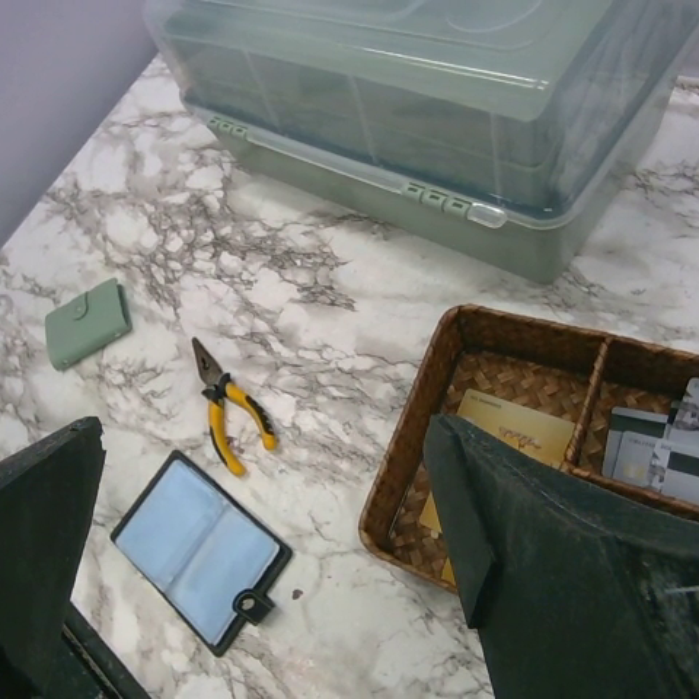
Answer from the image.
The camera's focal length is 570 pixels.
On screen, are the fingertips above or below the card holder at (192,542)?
Above.

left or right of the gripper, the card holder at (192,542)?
Left.

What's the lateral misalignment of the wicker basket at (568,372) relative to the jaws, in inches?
Right by 8.8 in.

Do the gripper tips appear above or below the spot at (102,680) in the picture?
Above.

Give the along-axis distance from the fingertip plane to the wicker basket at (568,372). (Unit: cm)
19.3 cm.

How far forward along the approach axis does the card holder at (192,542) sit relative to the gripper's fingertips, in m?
0.117 m.

